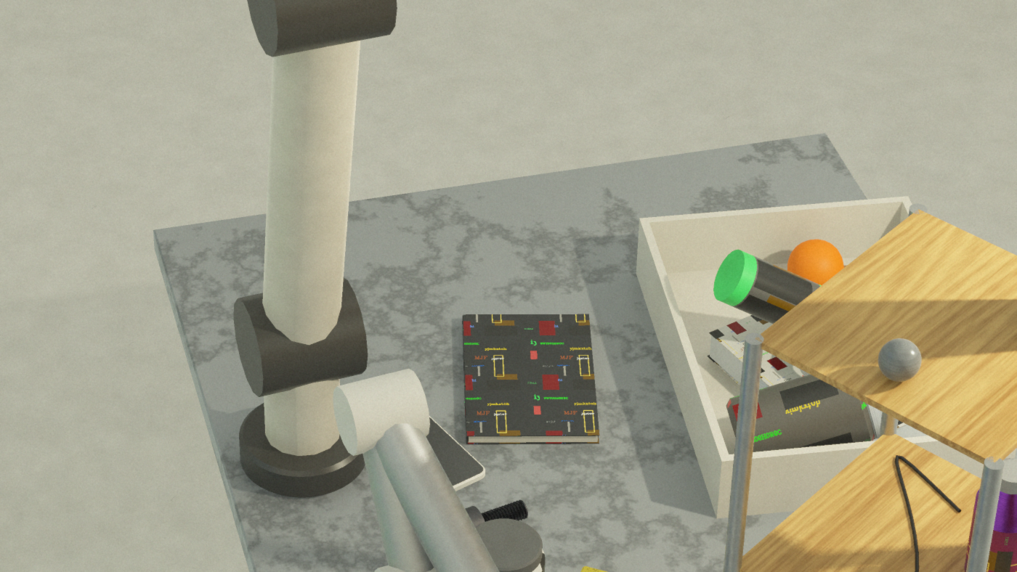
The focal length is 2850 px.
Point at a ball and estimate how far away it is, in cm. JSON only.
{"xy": [899, 359], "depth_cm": 218.2}
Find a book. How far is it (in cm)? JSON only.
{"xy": [529, 380], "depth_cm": 295.2}
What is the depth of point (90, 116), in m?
4.71
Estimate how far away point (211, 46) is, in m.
4.88
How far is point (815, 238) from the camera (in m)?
3.12
